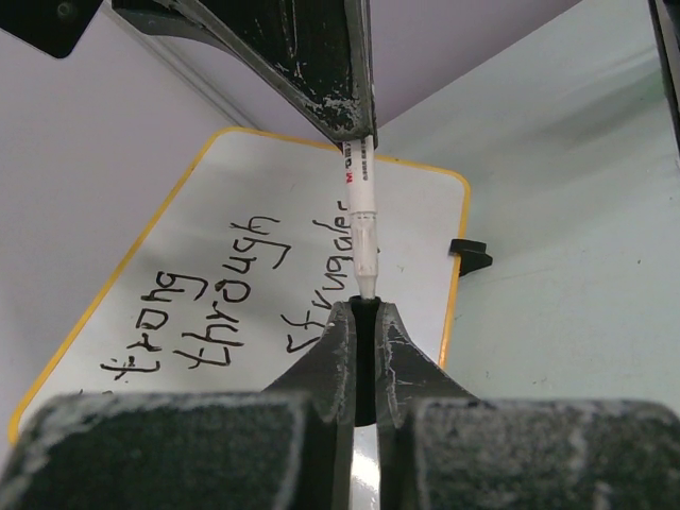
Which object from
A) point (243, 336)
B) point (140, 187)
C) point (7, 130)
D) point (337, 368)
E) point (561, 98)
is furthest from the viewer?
point (140, 187)

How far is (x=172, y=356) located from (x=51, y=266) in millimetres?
458

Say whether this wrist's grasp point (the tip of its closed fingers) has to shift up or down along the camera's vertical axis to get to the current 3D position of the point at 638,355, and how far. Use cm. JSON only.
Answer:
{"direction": "down", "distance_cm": 4.1}

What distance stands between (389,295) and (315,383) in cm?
30.0

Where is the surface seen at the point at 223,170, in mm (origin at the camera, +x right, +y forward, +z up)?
(-115, 466, 84)

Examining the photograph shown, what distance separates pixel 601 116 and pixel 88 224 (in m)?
0.721

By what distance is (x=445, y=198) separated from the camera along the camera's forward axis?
45.0cm

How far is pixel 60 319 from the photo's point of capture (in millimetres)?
681

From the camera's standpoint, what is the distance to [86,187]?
0.751 m

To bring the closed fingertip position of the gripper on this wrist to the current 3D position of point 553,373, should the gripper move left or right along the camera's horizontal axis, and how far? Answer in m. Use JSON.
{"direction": "right", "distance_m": 0.132}

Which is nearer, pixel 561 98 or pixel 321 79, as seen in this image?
pixel 321 79

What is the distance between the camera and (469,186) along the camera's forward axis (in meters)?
0.461

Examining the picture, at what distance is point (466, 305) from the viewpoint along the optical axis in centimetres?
39.4

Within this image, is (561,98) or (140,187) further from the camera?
(140,187)

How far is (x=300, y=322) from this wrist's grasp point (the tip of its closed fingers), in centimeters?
22.2

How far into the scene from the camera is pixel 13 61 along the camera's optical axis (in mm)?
731

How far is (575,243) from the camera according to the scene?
13.60 inches

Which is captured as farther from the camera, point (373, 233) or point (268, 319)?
point (268, 319)

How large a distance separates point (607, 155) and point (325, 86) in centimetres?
32.9

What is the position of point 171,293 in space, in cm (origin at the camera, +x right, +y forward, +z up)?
(-13.4, 37.9, -3.1)

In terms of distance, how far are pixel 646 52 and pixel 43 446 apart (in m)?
0.541

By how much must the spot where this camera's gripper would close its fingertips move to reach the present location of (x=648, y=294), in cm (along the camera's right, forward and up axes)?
(18.8, 12.8, -0.6)

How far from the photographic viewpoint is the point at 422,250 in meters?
0.409

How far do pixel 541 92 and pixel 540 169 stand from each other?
13.7 centimetres

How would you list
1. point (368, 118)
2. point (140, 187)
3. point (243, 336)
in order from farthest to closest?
point (140, 187)
point (243, 336)
point (368, 118)

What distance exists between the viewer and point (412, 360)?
0.092 metres

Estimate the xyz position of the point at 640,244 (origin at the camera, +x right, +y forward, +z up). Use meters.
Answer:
(0.210, 0.302, 0.007)
